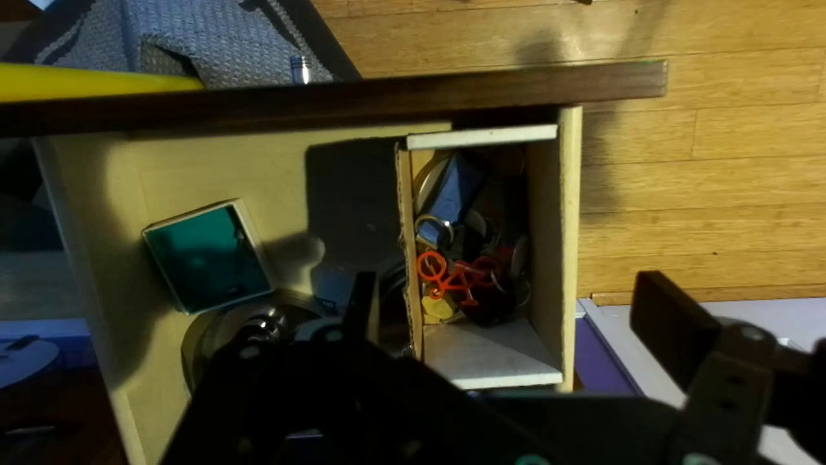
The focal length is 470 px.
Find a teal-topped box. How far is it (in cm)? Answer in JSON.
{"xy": [209, 259], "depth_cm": 34.5}
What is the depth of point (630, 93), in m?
0.21
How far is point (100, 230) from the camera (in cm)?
29.4
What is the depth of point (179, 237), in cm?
34.0
